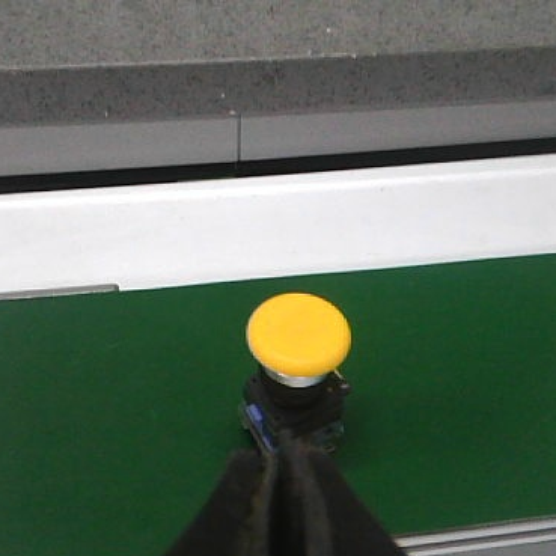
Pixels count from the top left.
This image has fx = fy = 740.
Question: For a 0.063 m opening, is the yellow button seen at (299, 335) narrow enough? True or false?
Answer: True.

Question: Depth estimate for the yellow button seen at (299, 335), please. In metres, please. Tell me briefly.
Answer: Roughly 0.269 m.

